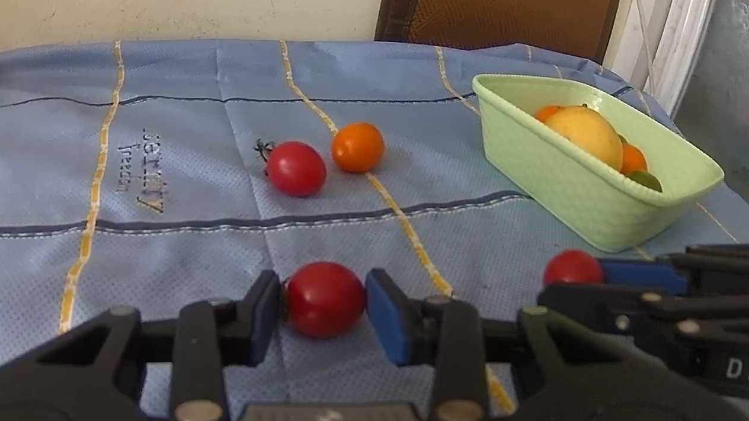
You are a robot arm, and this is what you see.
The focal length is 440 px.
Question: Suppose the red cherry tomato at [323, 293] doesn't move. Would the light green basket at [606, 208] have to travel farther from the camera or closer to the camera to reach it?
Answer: closer

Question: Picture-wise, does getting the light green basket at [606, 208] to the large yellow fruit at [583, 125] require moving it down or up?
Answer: up

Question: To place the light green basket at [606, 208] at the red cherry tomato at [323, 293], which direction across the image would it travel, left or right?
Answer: left

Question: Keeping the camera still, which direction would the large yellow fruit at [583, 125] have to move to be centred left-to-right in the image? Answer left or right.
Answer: left

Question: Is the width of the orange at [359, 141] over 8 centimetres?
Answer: no

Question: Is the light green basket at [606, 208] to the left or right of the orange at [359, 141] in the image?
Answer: right

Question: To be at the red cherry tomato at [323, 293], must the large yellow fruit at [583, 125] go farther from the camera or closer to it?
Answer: closer

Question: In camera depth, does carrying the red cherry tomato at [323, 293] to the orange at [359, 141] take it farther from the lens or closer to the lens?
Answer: farther

